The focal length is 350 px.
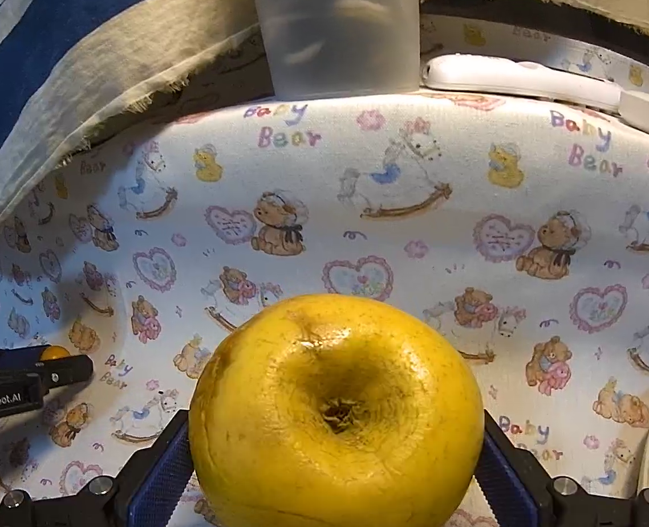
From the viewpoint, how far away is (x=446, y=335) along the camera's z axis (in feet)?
0.573

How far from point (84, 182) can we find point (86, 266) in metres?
0.075

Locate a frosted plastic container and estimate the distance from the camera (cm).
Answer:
(339, 16), 12.8 cm

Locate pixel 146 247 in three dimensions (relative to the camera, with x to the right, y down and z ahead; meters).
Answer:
(-0.111, -0.013, 0.200)

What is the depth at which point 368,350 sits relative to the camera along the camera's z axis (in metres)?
0.083

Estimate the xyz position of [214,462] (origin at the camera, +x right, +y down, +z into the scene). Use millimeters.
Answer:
(-27, 46, 70)

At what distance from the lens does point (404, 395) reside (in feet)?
0.251

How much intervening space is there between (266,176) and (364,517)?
13.8 cm

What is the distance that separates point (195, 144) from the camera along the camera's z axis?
15.7cm

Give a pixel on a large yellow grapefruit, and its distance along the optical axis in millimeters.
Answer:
[336, 429], 75 millimeters

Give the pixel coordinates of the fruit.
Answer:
(55, 352)

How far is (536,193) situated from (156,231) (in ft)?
0.649

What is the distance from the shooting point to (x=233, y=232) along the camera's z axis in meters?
0.178

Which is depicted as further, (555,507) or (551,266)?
(551,266)

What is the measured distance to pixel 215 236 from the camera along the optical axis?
183 mm

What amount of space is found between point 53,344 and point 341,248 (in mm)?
279

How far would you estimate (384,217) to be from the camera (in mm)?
153

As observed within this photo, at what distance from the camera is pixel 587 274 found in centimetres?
13.6

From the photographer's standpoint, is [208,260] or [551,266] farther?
[208,260]
